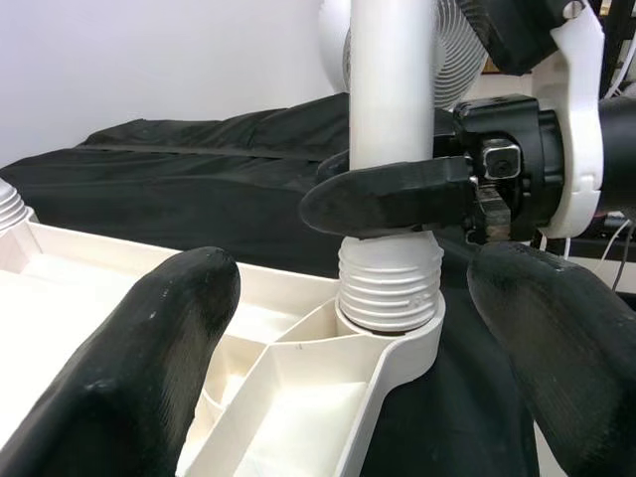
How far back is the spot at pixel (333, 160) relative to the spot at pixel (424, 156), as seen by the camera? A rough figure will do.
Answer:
About 5 centimeters
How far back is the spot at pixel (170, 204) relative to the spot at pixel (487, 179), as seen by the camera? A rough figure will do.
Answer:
About 22 centimeters
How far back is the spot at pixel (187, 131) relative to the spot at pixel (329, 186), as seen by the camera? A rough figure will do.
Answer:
About 40 centimeters
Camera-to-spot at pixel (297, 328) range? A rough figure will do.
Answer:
About 22 centimeters
